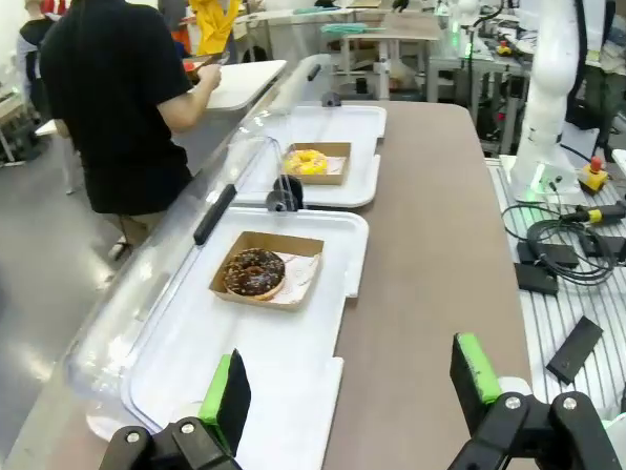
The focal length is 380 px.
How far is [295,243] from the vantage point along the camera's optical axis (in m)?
0.601

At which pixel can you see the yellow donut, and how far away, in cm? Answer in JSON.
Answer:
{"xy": [306, 162], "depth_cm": 77.9}

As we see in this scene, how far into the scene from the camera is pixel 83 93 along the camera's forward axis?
0.703 m

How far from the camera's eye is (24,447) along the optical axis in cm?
112.0

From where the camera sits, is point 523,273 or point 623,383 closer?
point 623,383

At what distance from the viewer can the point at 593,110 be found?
177.0cm

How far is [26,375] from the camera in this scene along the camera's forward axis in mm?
1408

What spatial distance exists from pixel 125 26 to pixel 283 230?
22.04 inches

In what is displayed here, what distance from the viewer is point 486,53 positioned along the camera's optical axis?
6.868 feet

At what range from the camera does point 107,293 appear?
36.7cm

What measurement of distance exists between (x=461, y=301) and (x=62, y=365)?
1.769 m

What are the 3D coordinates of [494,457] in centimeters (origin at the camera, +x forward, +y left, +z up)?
(6.7, -4.0, -4.9)

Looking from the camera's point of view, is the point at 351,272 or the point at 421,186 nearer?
the point at 351,272

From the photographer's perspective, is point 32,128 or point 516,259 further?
point 32,128

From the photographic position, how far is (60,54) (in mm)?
647

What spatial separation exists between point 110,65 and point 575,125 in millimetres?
2322

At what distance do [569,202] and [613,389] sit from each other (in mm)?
541

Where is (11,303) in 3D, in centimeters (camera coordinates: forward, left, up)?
(178.7, 186.1, -41.2)

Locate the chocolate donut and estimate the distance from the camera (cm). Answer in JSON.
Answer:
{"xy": [253, 272], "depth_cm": 55.4}
